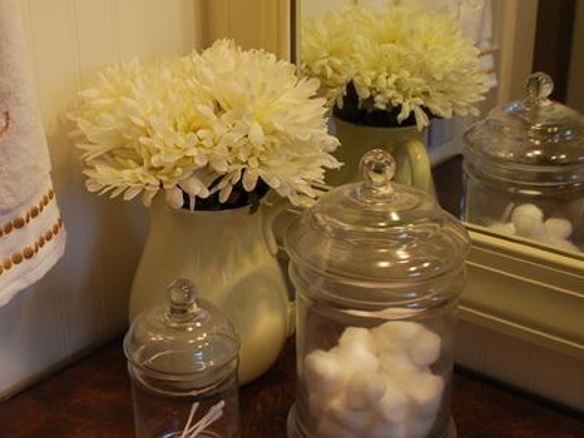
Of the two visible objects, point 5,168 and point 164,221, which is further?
point 164,221

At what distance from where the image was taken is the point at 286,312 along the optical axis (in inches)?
37.0

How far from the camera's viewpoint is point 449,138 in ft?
3.12

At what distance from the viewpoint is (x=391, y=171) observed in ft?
2.56

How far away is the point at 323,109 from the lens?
0.85 meters

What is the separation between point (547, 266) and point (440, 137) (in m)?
0.18

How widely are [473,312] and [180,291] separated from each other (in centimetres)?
32

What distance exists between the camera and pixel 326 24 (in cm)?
98

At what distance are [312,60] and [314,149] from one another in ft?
0.63

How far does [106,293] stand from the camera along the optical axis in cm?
99

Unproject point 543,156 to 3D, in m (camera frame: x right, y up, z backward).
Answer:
(0.25, 0.06, -0.90)

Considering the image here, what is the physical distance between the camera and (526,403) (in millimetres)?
923

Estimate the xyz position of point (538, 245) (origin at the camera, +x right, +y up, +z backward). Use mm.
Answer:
(238, -25, -874)

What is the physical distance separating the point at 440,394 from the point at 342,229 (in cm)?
17

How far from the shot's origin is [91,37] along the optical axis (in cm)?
88

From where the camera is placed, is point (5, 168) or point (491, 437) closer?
point (5, 168)

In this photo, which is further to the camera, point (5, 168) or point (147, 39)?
point (147, 39)

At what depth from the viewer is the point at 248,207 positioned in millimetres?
866

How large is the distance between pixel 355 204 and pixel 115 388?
34cm

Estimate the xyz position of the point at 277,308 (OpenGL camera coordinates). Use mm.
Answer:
(-16, -93, -919)

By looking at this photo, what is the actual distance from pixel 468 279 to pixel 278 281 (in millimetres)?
195
